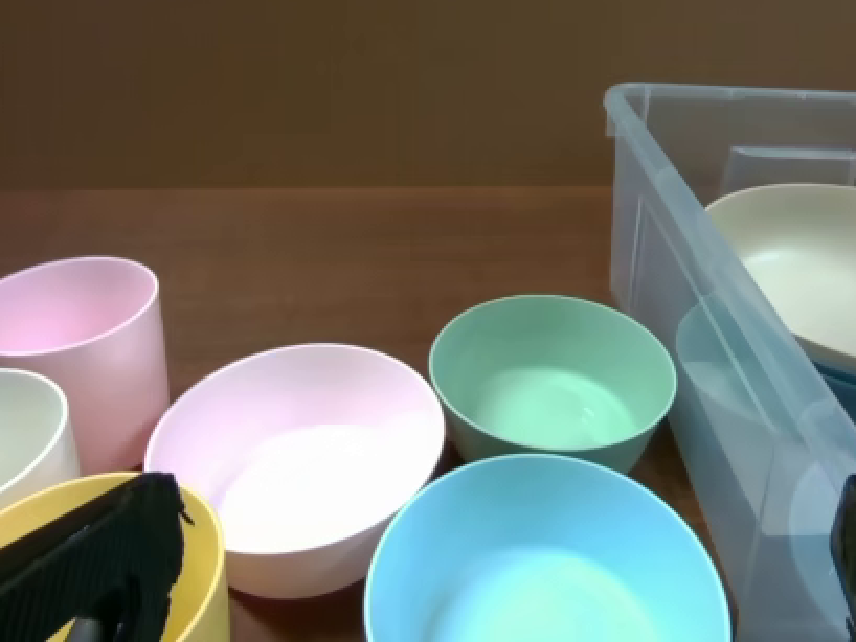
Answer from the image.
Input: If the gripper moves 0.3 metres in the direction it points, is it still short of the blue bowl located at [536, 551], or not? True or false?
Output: false
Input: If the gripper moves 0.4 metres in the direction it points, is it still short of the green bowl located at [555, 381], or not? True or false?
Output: false
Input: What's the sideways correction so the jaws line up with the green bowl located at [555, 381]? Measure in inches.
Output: right by 0.9 inches
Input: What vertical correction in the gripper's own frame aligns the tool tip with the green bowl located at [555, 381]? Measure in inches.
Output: down by 6.1 inches
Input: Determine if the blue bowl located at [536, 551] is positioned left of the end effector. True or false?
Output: false
